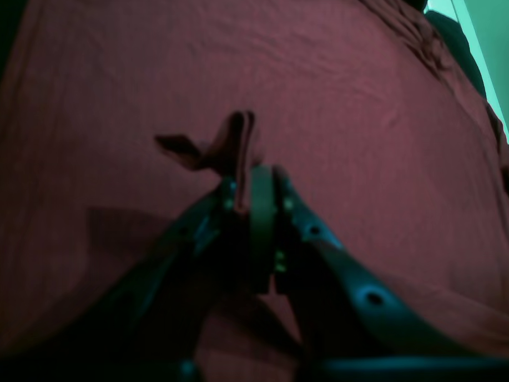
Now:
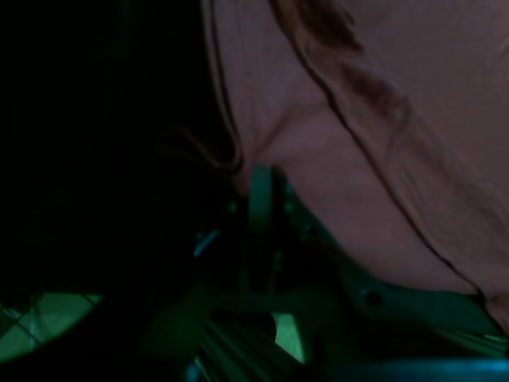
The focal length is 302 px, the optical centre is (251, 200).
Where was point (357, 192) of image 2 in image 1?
out of view
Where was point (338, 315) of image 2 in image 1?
on the gripper
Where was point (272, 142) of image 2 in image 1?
out of view
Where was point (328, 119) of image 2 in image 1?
out of view
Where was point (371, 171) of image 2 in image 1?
out of view
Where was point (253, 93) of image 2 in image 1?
out of view
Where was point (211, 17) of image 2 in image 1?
out of view
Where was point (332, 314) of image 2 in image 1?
on the gripper
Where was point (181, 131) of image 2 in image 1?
out of view
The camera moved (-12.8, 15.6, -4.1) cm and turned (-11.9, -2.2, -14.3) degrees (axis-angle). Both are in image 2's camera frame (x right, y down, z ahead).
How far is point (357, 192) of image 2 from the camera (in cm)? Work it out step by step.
Same point in image 1: out of view, so can't triangulate
Estimated depth ≈ 22.2 cm
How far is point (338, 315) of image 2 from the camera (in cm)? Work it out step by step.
Same point in image 1: it moves with the camera, so can't triangulate
Estimated depth ≈ 6.5 cm
